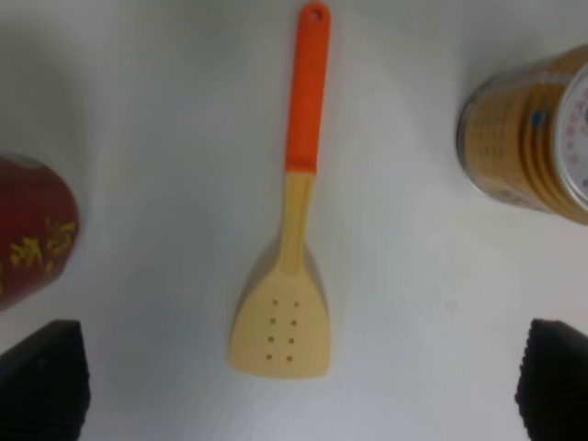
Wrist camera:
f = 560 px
Which one is closer up, the spatula @ (296, 231) or the gold can @ (537, 138)? Answer in a sentence.
The nearer one is the gold can.

So how far away from us is the point at (562, 93) in this picture? Roughly is fine. Tell me briefly.
About 169 millimetres from the camera.

Can you tell how far the point at (145, 64) is from the camera? Roughly is fine. Answer in a sentence.
The camera is 243 millimetres from the point at (145, 64).

How far does the camera sit from the point at (138, 362)? Roughly is fine. Answer in a sentence.
It's 261 millimetres away.

distance the spatula @ (296, 231) and the gold can @ (537, 138)
Roughly is fine. Tell me briefly.
Close to 106 millimetres.

What distance separates the point at (492, 17) from the camera? Roughly is fine. Answer in a sentence.
It's about 241 millimetres away.

i need the depth for the point at (191, 64)
Roughly is fine. Tell me briefly.
Roughly 246 millimetres from the viewpoint.

Camera-to-point at (552, 39) range? Roughly is fine. Tell me briefly.
Roughly 243 millimetres from the viewpoint.

